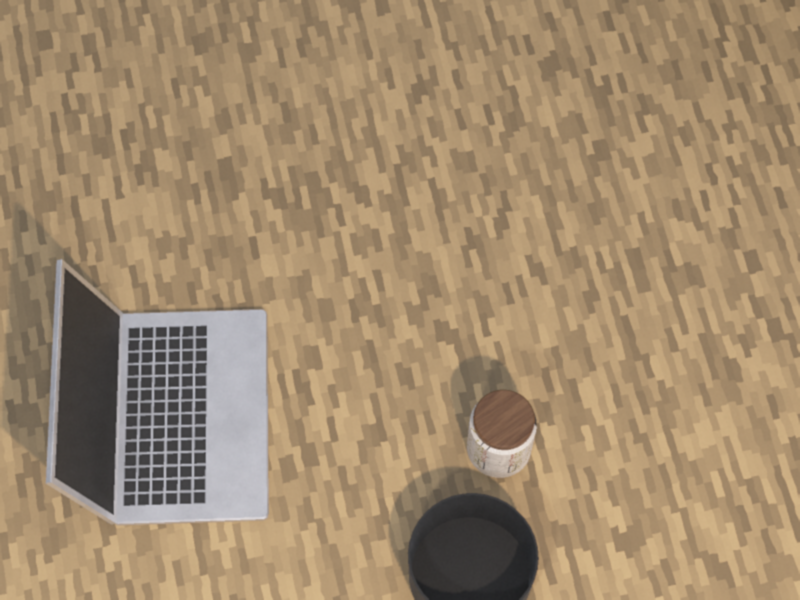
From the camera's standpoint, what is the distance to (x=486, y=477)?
239.7 cm

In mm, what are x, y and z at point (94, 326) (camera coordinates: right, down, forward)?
(-418, 36, 2381)

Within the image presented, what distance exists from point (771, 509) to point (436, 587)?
1.551 ft

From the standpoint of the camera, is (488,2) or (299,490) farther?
(488,2)

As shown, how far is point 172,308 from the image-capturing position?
2.498m

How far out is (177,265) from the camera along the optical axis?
252.6cm

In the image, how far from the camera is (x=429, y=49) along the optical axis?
2680mm

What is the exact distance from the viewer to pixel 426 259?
253.3 cm

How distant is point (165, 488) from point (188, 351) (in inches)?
7.99

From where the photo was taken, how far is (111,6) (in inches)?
106.60

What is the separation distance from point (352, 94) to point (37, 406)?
668 mm

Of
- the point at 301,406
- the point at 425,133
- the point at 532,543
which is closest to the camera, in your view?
the point at 532,543

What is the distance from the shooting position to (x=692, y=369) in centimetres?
246.5

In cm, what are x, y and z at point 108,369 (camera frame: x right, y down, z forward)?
(-40.3, 9.6, 240.4)

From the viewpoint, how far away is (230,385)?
243.7 centimetres

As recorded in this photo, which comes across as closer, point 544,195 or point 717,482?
point 717,482

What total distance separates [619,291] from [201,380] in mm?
613
